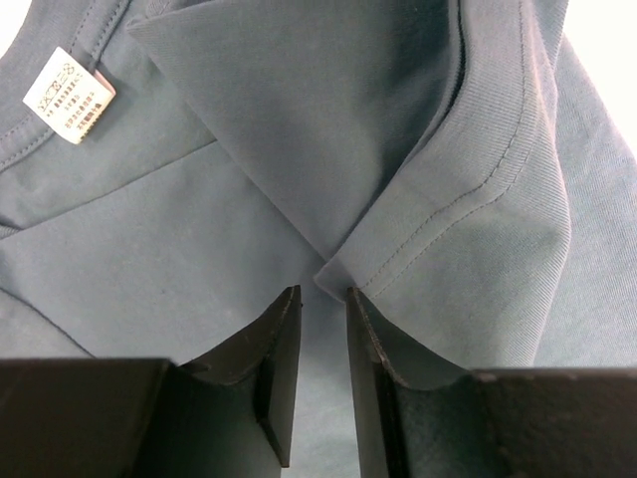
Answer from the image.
Query: how far r the fingers from the white label
Give it in m.
Result: Roughly 0.112m.
Query: I want to know the distance between the gripper fingertips and the cloth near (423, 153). Give it in m.
Result: About 0.062m straight-line.
